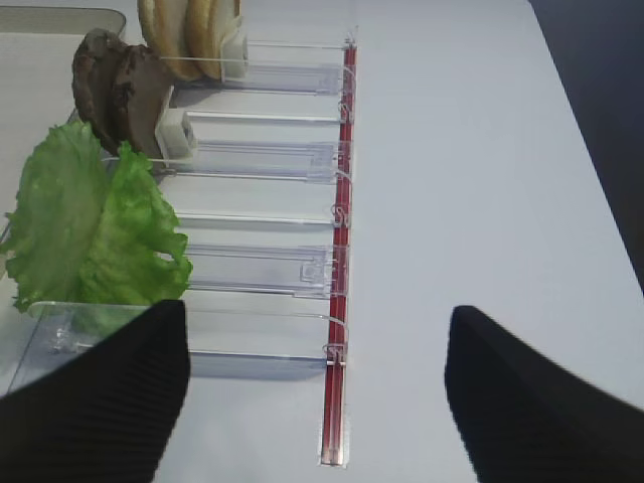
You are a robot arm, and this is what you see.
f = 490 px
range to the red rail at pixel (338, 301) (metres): 0.326
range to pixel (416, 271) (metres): 0.341
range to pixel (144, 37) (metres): 0.402
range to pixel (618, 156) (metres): 0.664
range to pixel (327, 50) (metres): 0.503
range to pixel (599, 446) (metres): 0.062
